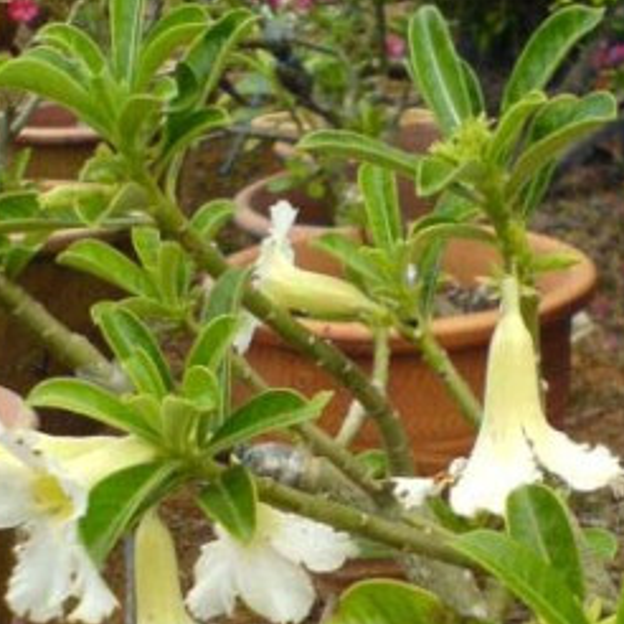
What depth would a depth sensor at the camera report for the plant stem seen at (290, 331)? Round it. Reply in plain English.
Answer: The camera is 98 cm from the plant stem seen at (290, 331).
